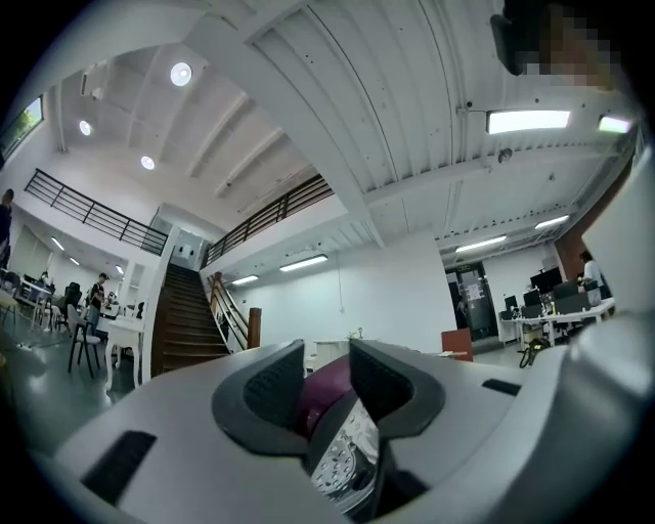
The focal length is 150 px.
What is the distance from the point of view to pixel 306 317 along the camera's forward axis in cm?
334.9

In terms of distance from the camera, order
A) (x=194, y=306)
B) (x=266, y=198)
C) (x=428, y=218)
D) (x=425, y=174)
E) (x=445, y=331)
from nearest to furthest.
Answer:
(x=425, y=174)
(x=445, y=331)
(x=428, y=218)
(x=194, y=306)
(x=266, y=198)

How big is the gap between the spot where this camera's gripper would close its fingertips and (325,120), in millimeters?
1683

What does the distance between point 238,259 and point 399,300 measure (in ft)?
11.17

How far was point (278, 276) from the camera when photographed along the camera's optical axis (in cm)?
421.1

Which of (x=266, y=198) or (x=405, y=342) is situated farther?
(x=266, y=198)

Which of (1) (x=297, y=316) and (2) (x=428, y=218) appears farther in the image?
(1) (x=297, y=316)

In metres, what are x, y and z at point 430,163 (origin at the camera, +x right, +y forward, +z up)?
(1.210, 1.428, 1.195)

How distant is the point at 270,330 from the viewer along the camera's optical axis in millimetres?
3757

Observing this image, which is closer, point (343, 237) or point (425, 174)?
point (425, 174)

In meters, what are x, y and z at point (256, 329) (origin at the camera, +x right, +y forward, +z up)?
(-1.132, 2.251, -1.030)

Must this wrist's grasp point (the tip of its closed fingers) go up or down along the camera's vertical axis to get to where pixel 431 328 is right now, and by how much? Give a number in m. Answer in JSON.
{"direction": "down", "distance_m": 0.962}

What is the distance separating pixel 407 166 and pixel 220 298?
457.6cm

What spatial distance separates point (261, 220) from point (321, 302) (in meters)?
2.39

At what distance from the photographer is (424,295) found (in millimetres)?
2328

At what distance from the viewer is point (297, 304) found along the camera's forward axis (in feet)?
11.77

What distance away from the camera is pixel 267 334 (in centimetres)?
376.8

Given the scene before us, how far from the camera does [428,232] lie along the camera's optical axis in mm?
2586

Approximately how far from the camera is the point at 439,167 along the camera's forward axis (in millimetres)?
1466

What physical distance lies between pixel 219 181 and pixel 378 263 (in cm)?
695.5

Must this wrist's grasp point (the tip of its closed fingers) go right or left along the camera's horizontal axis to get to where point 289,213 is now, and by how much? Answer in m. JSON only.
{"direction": "left", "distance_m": 0.776}

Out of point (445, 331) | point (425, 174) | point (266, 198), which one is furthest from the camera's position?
point (266, 198)

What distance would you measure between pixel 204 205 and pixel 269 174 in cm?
317.8

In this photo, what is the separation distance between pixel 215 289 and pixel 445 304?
5.07m

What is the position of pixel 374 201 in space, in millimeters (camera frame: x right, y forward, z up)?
(598, 1852, 815)

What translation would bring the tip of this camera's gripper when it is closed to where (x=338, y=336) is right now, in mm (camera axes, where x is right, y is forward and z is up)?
(207, 2750, -1343)

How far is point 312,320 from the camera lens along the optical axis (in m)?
3.24
